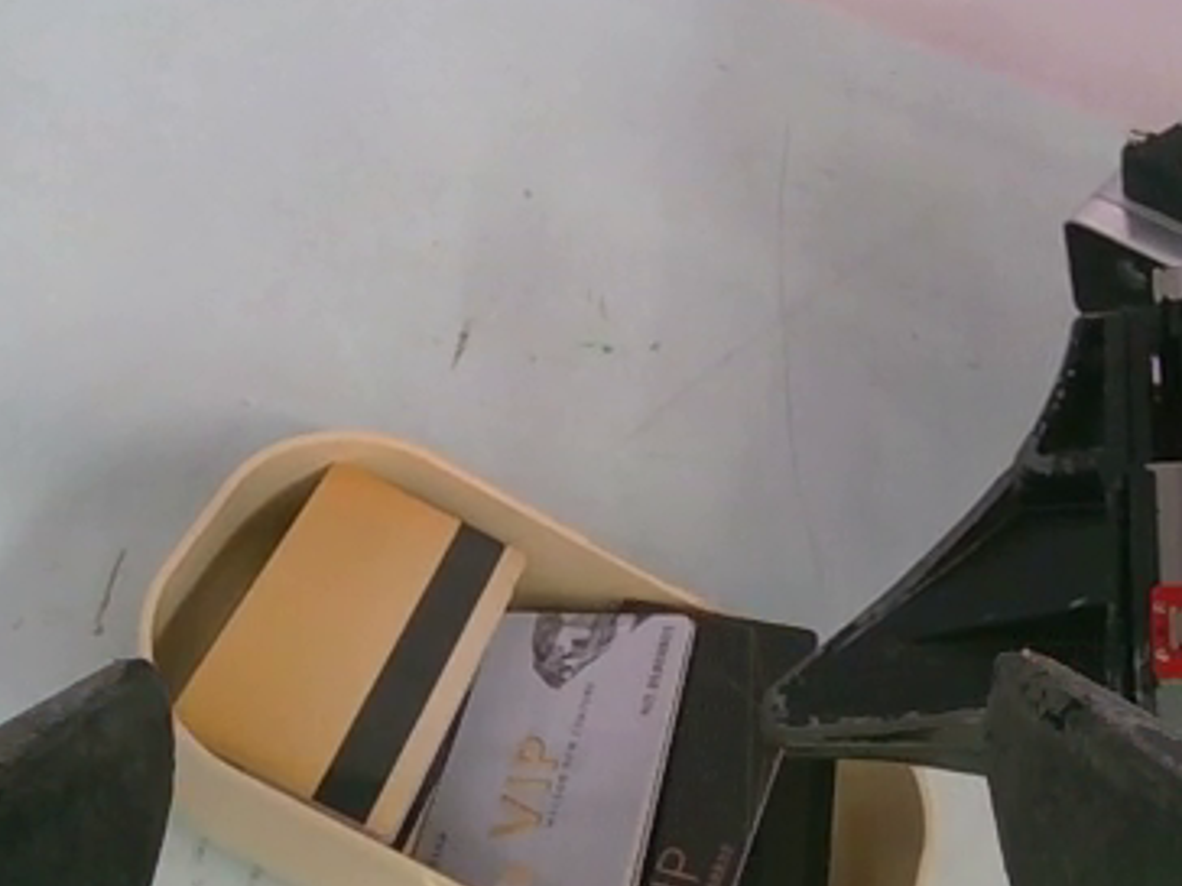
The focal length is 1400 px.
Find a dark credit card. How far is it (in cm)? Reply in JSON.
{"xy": [741, 650], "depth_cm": 35.3}
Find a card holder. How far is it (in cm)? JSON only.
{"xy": [254, 822], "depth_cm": 29.9}
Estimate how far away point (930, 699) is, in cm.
29.8
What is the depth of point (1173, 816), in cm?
10.2
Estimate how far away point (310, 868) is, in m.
0.303
